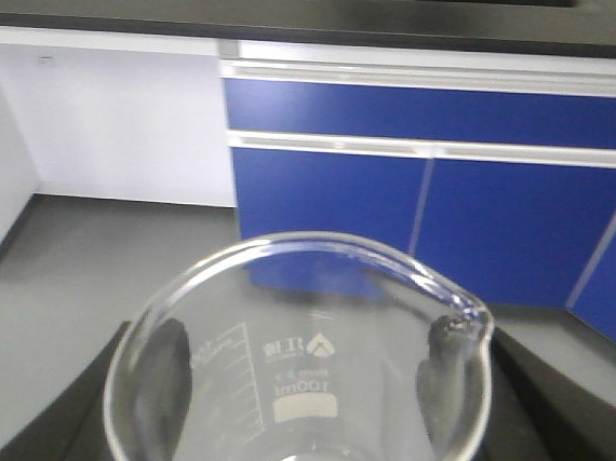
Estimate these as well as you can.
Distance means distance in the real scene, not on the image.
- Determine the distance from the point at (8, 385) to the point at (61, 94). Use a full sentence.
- The estimated distance from the point at (61, 94) to the point at (8, 385) is 720 millimeters.
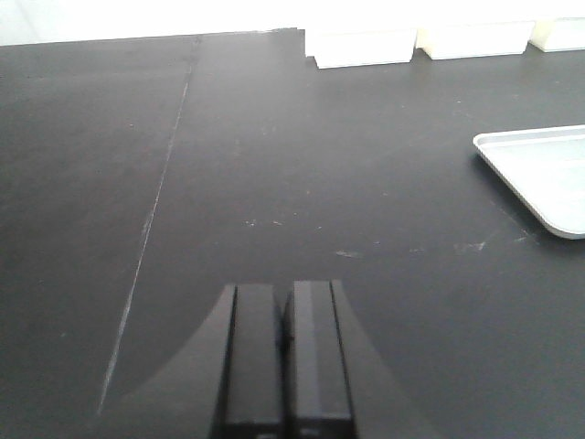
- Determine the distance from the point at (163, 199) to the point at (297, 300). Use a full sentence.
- The estimated distance from the point at (297, 300) to the point at (163, 199) is 301 millimeters.
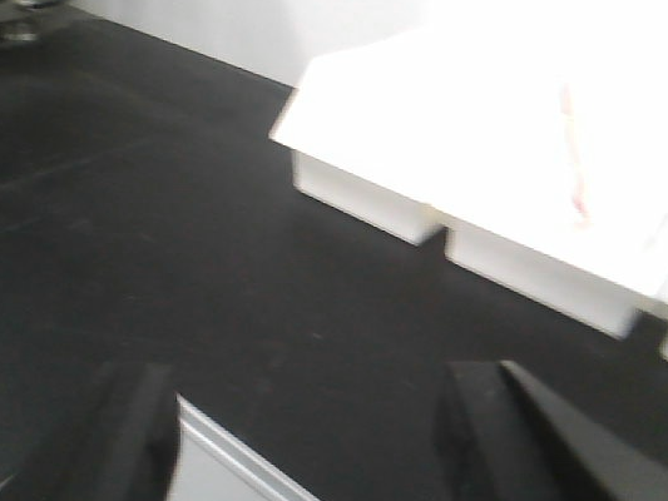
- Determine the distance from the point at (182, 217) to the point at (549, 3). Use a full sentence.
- The estimated distance from the point at (549, 3) to the point at (182, 217) is 381 millimeters.
